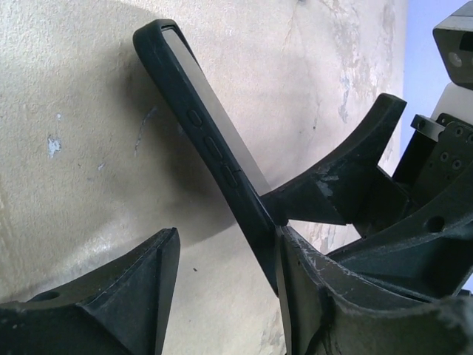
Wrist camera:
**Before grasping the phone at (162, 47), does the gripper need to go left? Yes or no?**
yes

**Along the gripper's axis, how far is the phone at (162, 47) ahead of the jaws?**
About 4.6 centimetres along the axis.

